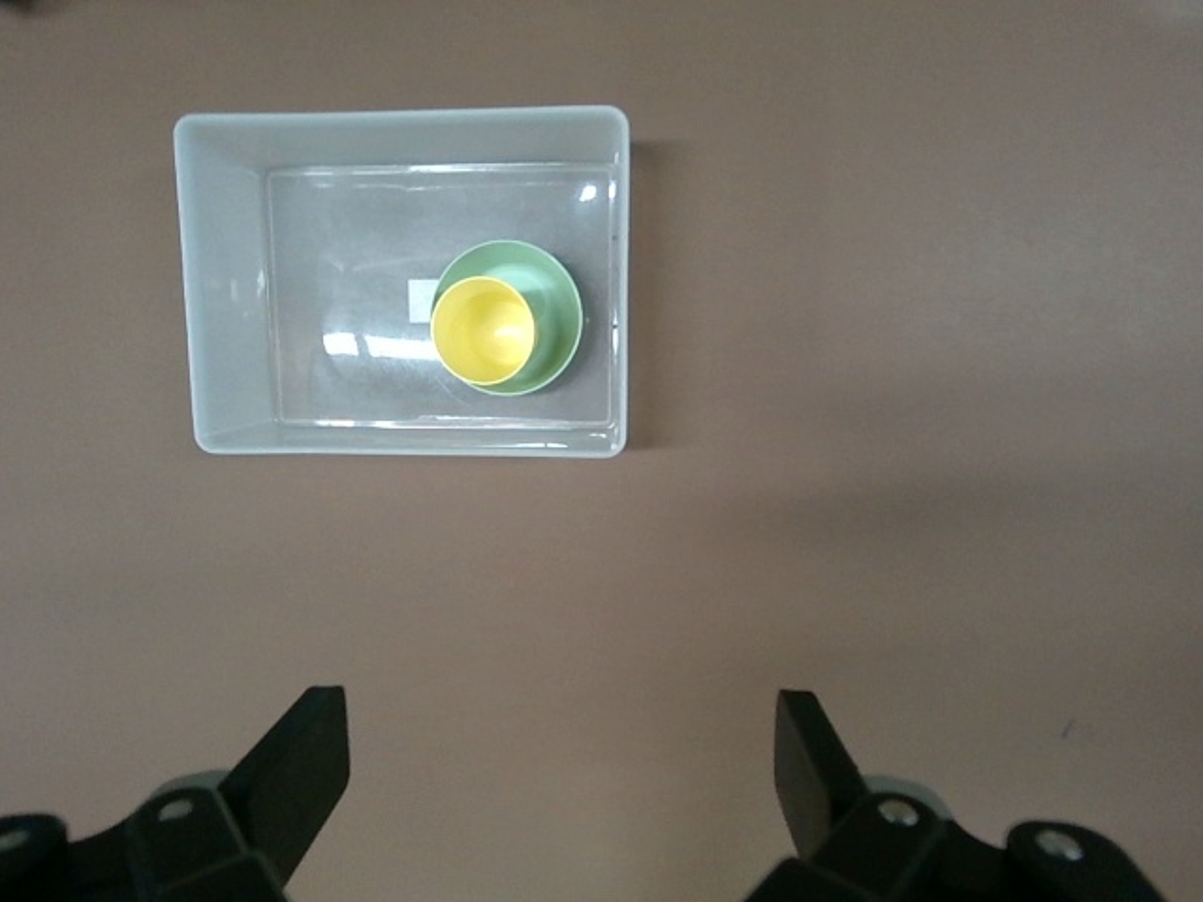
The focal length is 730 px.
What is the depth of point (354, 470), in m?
0.64
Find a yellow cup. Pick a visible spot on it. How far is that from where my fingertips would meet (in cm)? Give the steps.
Where the fingertips would meet: at (561, 734), depth: about 16.4 cm
Yellow cup: at (482, 324), depth: about 54.3 cm
Ahead = object depth - fingertip depth = 54.3 - 16.4 = 37.9 cm
Right of the fingertips: about -8.3 cm
Down from the fingertips: about -16.3 cm
Total distance = sqrt(ahead^2 + right^2 + down^2) = sqrt(37.9^2 + (-8.3)^2 + (-16.3)^2) = 42.1 cm
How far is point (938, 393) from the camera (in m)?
0.60
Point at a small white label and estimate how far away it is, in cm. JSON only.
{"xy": [420, 286], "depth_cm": 61.0}
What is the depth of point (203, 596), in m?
0.66
